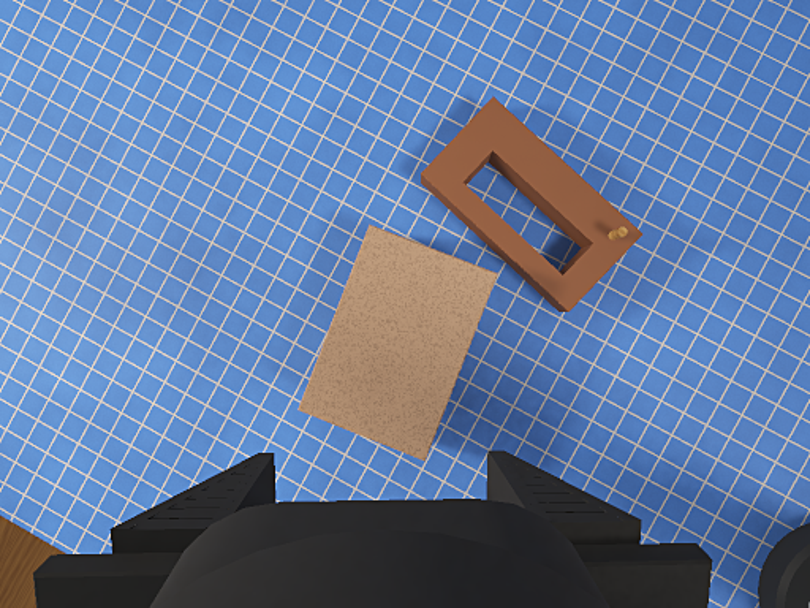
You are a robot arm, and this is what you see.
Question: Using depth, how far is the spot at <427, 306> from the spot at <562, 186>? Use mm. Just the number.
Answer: 107

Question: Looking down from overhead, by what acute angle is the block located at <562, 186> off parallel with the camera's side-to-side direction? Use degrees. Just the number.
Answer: 43

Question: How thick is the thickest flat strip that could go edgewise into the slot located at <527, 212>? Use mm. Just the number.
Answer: 25

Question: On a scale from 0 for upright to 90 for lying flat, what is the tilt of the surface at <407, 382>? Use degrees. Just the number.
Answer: 90

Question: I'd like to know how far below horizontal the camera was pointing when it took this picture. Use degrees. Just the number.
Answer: 87

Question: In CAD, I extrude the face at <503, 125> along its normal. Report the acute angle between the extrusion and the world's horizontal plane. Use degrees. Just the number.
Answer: 90

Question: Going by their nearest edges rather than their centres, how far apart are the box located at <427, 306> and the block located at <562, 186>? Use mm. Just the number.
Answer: 15

